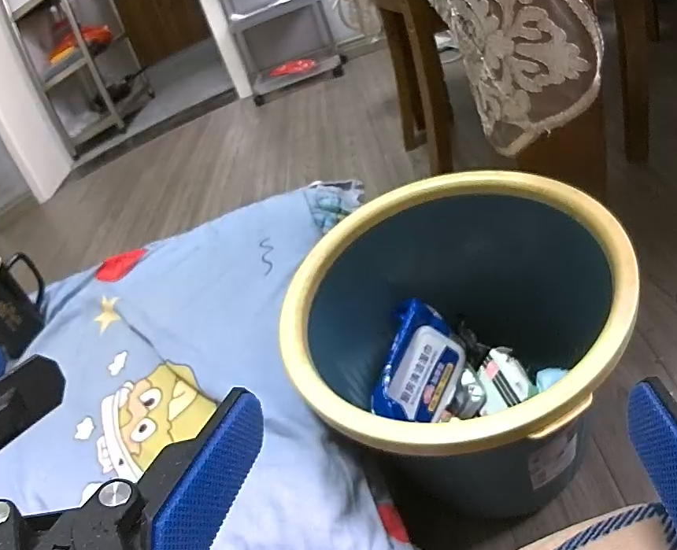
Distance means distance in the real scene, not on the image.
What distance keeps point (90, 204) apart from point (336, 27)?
3.738 ft

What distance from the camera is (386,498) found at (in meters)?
0.33

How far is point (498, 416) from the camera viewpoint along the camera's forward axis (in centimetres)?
24.6

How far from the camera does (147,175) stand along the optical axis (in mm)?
1623

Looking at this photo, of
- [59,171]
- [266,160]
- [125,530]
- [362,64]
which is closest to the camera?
[125,530]

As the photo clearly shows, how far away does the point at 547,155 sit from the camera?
1.276 feet

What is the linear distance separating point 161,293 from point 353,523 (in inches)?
13.80

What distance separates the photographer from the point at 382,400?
16.33 inches

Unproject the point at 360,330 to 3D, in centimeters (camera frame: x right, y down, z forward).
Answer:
(1.9, 5.1, 44.5)

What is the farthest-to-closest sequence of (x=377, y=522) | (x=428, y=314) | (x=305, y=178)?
(x=305, y=178), (x=428, y=314), (x=377, y=522)

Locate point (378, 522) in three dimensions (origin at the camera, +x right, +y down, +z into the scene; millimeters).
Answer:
(19, 165, 294)

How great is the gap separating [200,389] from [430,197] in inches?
10.34

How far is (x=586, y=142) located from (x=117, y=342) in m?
0.52

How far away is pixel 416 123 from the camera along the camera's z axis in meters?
1.03

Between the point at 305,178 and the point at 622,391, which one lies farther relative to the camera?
the point at 305,178

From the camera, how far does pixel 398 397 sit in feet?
1.41

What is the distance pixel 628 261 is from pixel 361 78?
1436 mm

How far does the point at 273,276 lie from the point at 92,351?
0.25 metres

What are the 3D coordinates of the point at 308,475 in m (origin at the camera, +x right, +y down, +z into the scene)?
(-0.024, 0.129, 0.296)

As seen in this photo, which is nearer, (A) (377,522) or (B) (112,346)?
(A) (377,522)

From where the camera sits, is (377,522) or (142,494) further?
(377,522)

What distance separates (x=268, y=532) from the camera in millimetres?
275

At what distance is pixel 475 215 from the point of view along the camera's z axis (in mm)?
426
